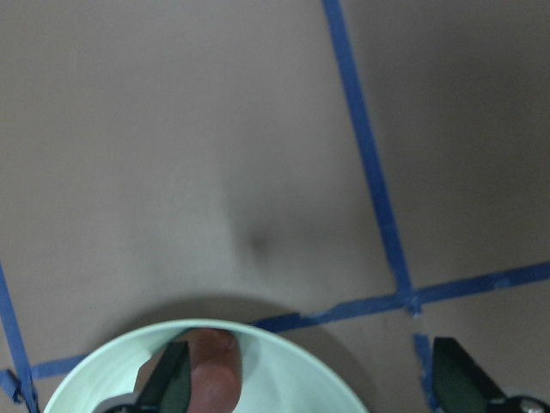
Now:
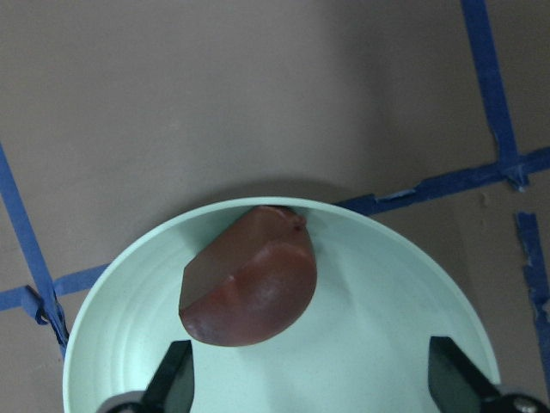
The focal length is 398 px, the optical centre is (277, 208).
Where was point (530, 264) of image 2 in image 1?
[425, 375]
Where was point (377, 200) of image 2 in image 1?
[301, 318]
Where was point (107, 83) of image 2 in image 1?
[92, 210]
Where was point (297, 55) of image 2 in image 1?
[243, 200]
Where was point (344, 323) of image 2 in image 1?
out of view
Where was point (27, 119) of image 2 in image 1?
[23, 233]
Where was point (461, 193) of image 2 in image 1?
[369, 315]
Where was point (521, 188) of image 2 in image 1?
[416, 314]
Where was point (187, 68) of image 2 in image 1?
[156, 203]
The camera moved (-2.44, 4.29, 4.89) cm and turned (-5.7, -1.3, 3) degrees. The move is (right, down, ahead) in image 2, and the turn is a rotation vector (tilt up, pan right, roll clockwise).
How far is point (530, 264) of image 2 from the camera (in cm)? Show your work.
Match in image 1: (425, 375)
Lens distortion: small
With the camera's turn undone = (425, 375) rotated by (5.7, 1.3, -3) degrees = (437, 324)
Shift in x = 437 - 530 = -93 px
Pixels from centre = 437 - 277 = 160 px
Depth = (focal length * move right - pixels from centre * move ahead) / shift = (398 * (-2.44) - 160 * 4.89) / (-93) = (-971.12 - 782.4) / (-93) = -1753.52 / (-93) = 18.9 cm
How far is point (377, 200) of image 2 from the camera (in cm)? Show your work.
Match in image 1: (301, 318)
Lens distortion: small
With the camera's turn undone = (301, 318) rotated by (5.7, 1.3, -3) degrees = (314, 275)
Shift in y = 275 - 200 = 75 px
Pixels from centre = 275 - 208 = 67 px
Depth = (focal length * move down - pixels from centre * move ahead) / shift = (398 * 4.29 - 67 * 4.89) / 75 = (1707.42 - 327.63) / 75 = 1379.79 / 75 = 18.4 cm
